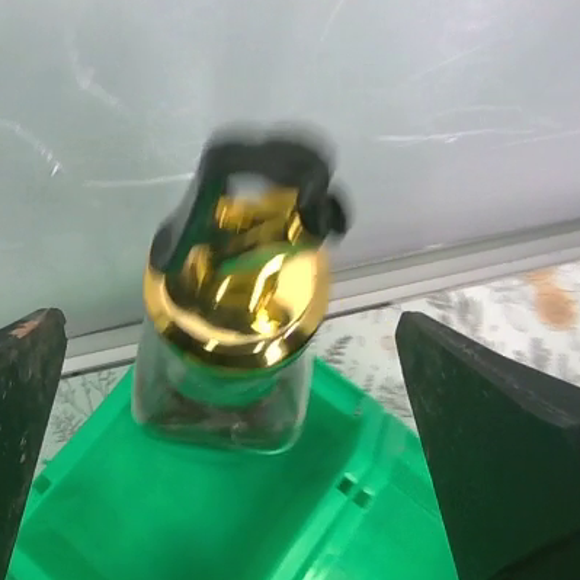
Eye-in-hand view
Relative to the end effector, the green tray near x=138, y=516 falls on the left.
